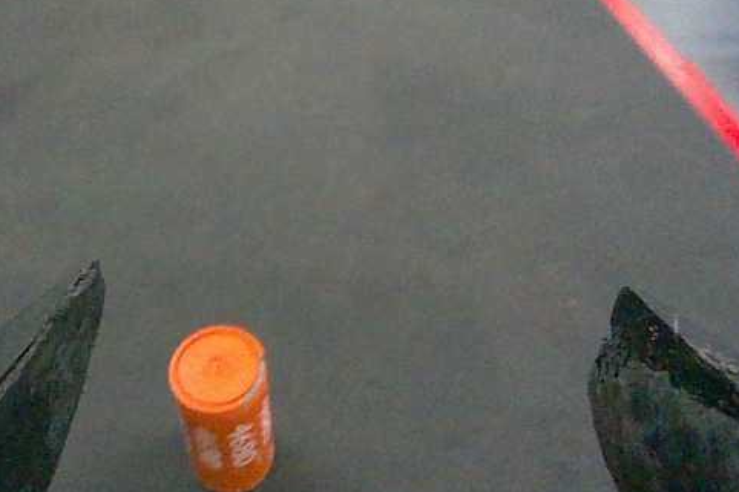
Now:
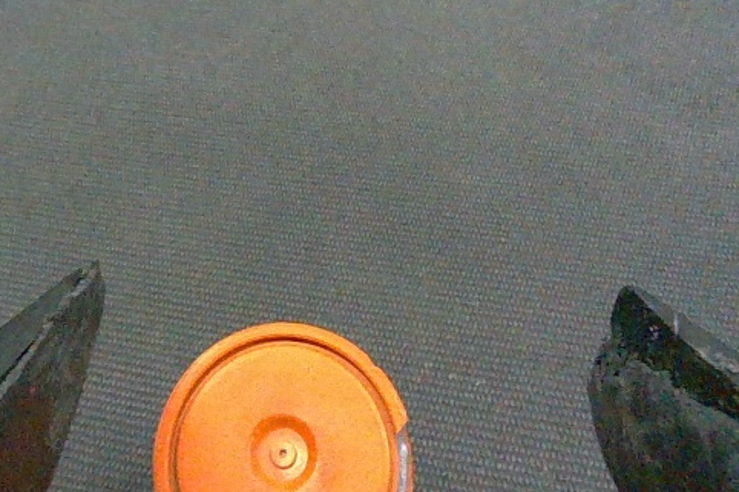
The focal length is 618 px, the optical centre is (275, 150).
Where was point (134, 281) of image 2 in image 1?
[141, 358]
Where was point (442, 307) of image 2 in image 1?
[306, 363]
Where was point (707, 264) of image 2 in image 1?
[444, 338]
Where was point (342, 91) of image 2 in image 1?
[259, 257]
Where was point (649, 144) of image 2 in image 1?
[423, 280]
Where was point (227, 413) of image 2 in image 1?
[195, 357]
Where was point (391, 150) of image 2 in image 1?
[284, 287]
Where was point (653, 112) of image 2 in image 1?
[427, 264]
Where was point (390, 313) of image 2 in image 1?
[279, 367]
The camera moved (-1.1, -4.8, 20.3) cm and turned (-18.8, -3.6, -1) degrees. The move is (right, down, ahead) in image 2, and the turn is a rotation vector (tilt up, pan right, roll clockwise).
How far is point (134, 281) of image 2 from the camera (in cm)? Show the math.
In image 1: (141, 358)
Lens distortion: small
Corrected for the turn = (141, 358) rotated by (18.8, 3.6, 1) degrees = (186, 145)
Shift in y = 145 - 281 = -136 px
Pixels from centre = 145 - 150 = -5 px
Depth = (focal length * move down - pixels from centre * move ahead) / shift = (618 * (-4.8) - (-5) * 20.3) / (-136) = (-2966.4 - (-101.5)) / (-136) = -2864.9 / (-136) = 21.1 cm
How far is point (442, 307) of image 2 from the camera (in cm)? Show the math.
In image 1: (306, 363)
Lens distortion: small
Corrected for the turn = (306, 363) rotated by (18.8, 3.6, 1) degrees = (341, 154)
Shift in y = 154 - 307 = -153 px
Pixels from centre = 154 - 150 = 4 px
Depth = (focal length * move down - pixels from centre * move ahead) / shift = (618 * (-4.8) - 4 * 20.3) / (-153) = (-2966.4 - 81.2) / (-153) = -3047.6 / (-153) = 19.9 cm
